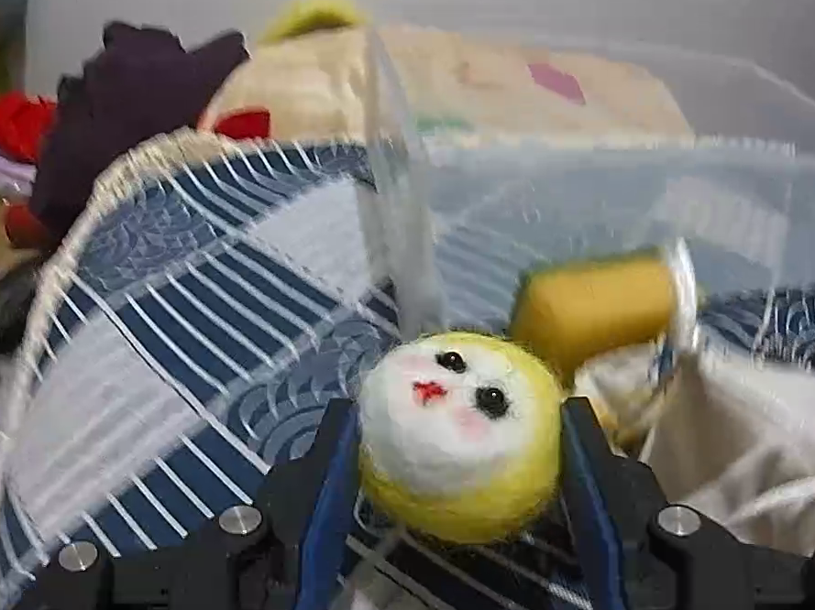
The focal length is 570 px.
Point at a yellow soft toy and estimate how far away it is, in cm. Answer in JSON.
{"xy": [458, 414], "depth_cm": 10.6}
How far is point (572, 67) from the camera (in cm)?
31.4
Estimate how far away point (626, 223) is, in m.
0.19
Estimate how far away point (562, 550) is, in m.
0.14
